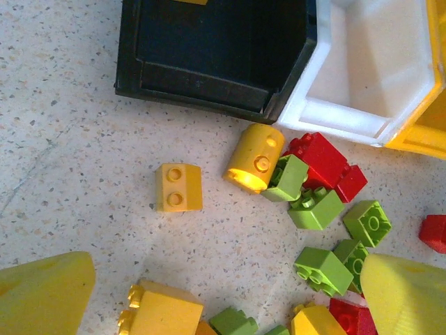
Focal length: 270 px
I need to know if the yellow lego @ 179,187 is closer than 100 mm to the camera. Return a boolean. false
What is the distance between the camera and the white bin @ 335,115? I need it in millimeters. That's 224 mm.
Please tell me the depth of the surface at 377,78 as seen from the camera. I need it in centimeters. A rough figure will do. Depth: 26 cm.
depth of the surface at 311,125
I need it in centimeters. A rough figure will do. That's 22 cm.
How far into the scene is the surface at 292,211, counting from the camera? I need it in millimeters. Maybe 232 mm.
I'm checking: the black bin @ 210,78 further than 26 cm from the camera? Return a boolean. false
